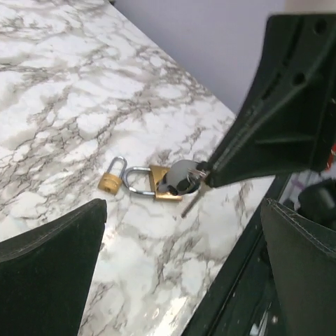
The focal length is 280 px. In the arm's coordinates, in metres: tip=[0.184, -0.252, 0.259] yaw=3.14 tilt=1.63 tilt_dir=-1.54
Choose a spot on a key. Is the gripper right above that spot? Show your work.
Key: at (184, 176)
Spot straight below the gripper: (88, 322)
Gap right in the image: about 0.004 m
Gap up in the image: about 0.029 m
Image right, in the arm's axes = (cos(yaw), sin(yaw)) = (cos(3.14), sin(3.14)) = (-1.000, 0.002)
Image up, in the arm's axes = (-sin(yaw), cos(yaw)) = (-0.002, -1.000)
Move = gap right * image right + gap up * image up = 0.004 * (-1.000, 0.002) + 0.029 * (-0.002, -1.000) = (-0.004, -0.029) m
Target = tip + move = (0.184, -0.252) + (-0.004, -0.029) = (0.180, -0.281) m
Distance to move = sqrt((-0.004)^2 + (-0.029)^2) = 0.029 m
Lined up (within 0.02 m)? 0.029 >= 0.02, so no
